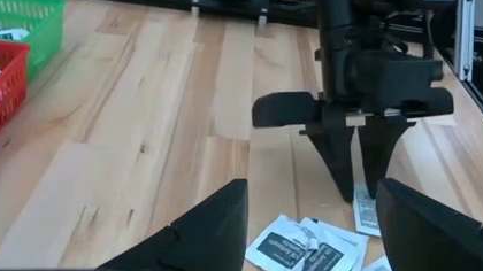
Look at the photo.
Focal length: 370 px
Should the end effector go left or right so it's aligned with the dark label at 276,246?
left

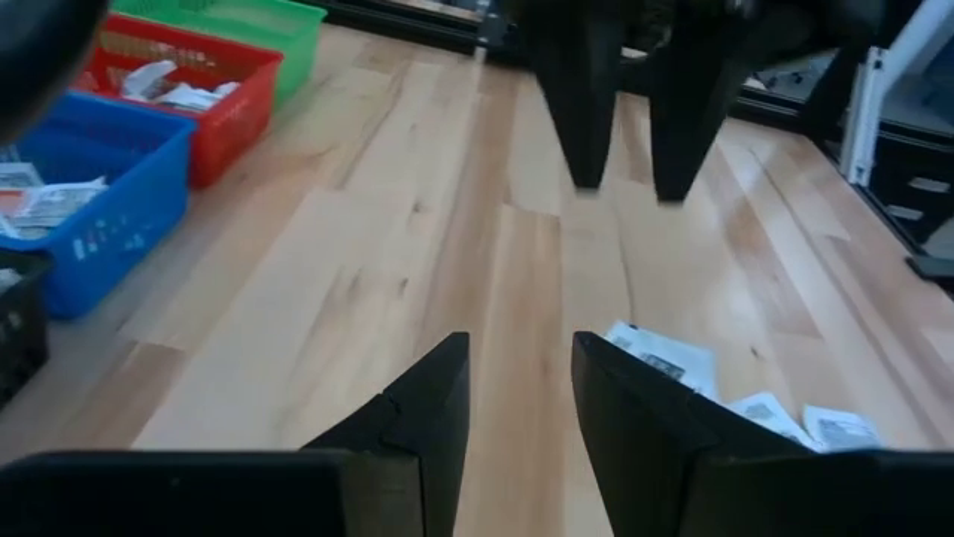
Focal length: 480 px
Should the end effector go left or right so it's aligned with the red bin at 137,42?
left

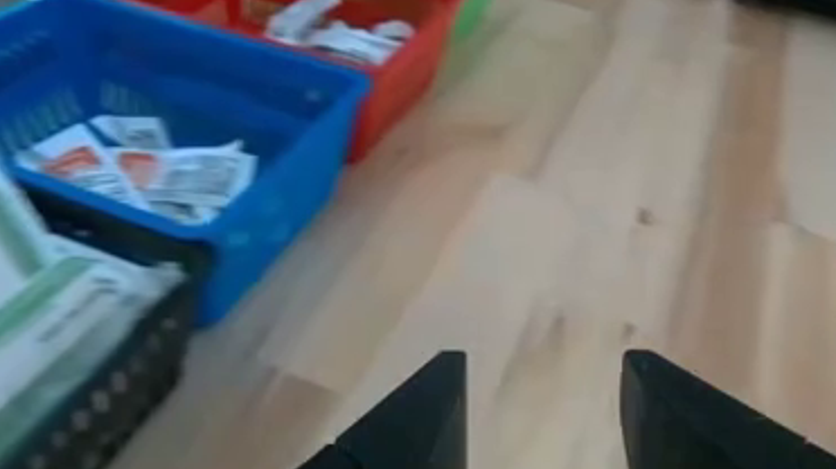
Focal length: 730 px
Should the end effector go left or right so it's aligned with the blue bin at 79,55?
left

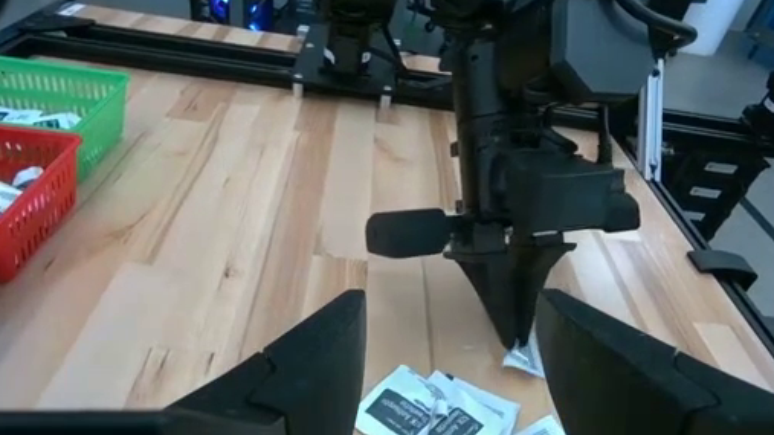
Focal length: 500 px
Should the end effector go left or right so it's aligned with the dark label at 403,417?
left

